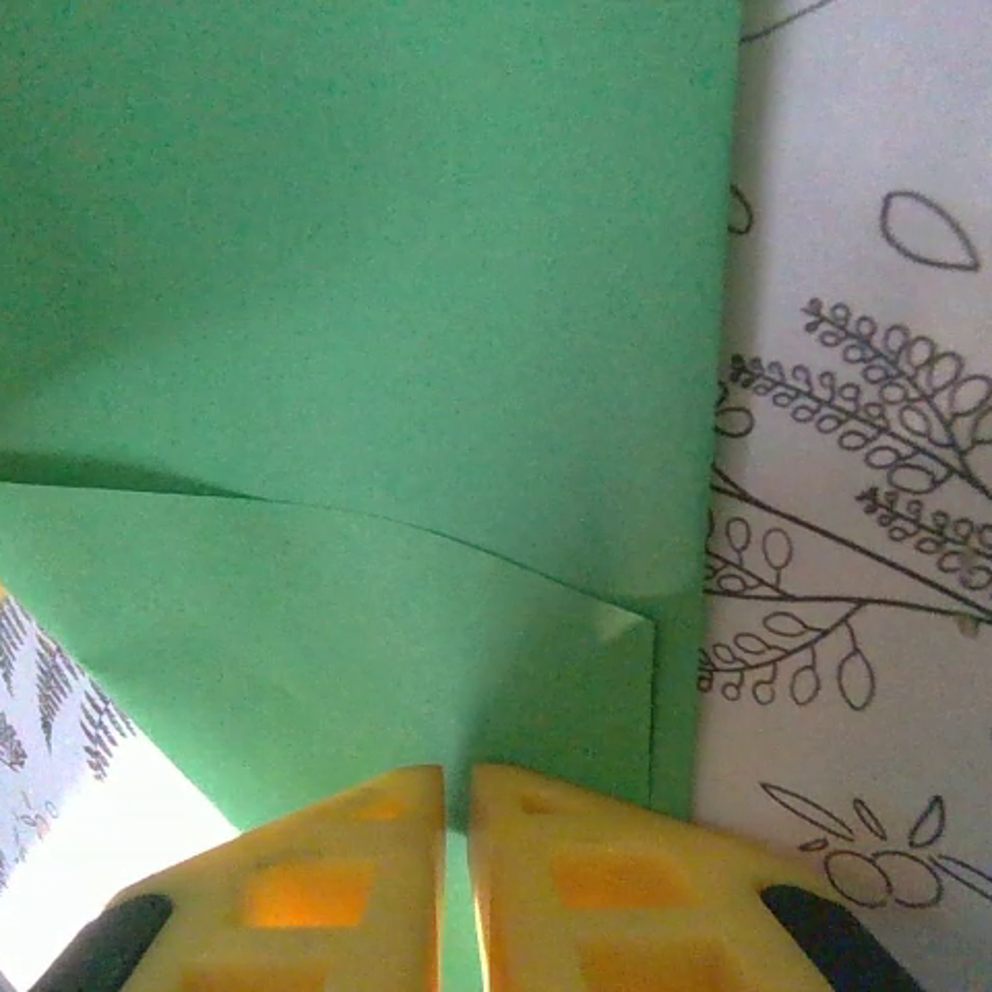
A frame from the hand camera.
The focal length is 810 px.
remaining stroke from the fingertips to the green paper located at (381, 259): 12 mm.
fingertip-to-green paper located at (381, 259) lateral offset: Left 8 mm.
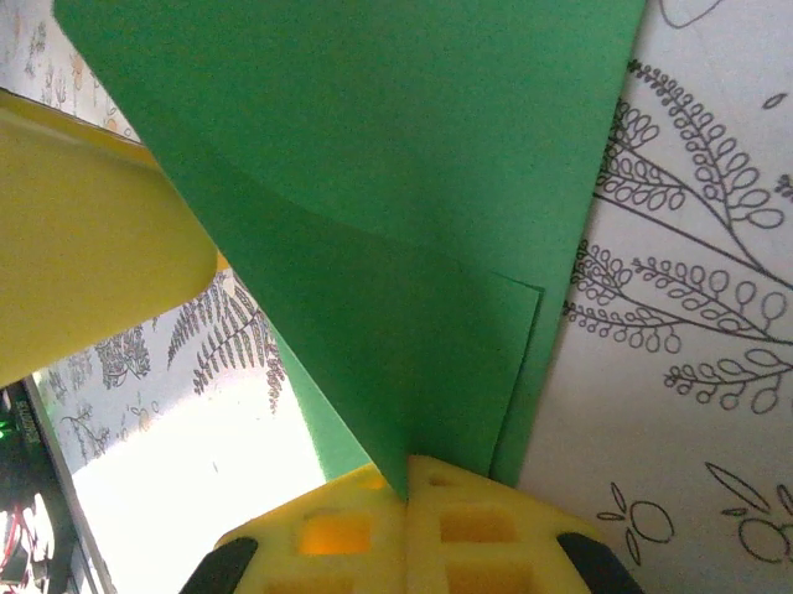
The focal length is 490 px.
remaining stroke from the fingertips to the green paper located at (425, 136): 16 mm.
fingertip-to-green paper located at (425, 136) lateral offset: Right 3 mm.
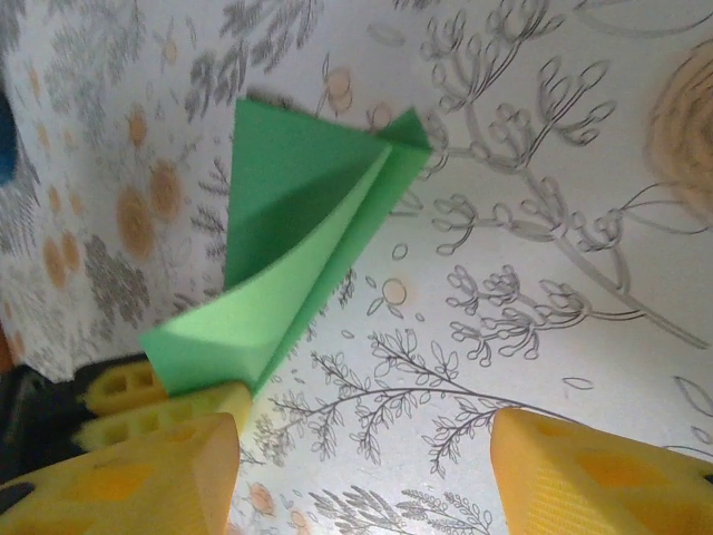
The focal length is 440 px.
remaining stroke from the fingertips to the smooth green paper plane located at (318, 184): 79 mm.
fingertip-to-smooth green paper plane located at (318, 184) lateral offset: Left 15 mm.
